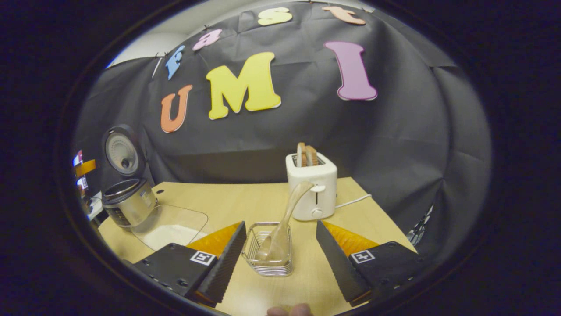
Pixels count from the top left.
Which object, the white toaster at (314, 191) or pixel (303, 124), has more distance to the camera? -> pixel (303, 124)
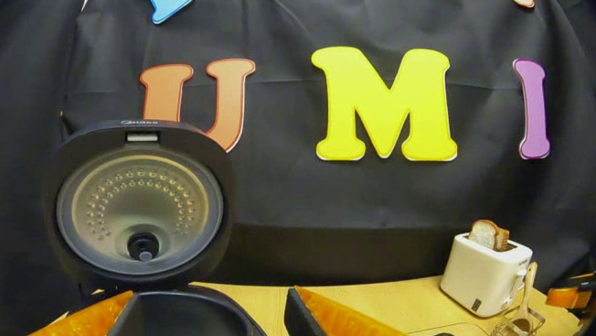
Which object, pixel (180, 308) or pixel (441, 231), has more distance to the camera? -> pixel (441, 231)
